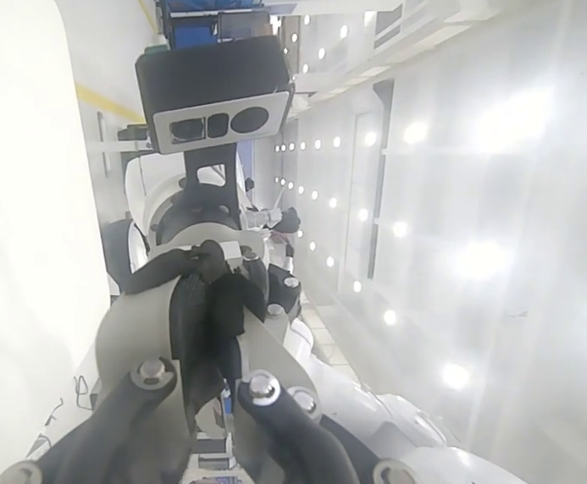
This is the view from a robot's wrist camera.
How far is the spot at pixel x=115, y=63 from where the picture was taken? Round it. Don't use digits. Eleven feet
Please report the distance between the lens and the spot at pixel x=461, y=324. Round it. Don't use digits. Eighteen feet
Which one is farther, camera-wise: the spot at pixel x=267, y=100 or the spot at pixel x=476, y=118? The spot at pixel x=476, y=118
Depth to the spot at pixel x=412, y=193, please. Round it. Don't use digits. Twenty-one feet
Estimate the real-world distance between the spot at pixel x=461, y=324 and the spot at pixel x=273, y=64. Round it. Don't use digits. Twenty feet
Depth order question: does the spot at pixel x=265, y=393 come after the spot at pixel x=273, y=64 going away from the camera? No
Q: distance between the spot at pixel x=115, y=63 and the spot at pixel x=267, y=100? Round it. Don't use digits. Twelve feet
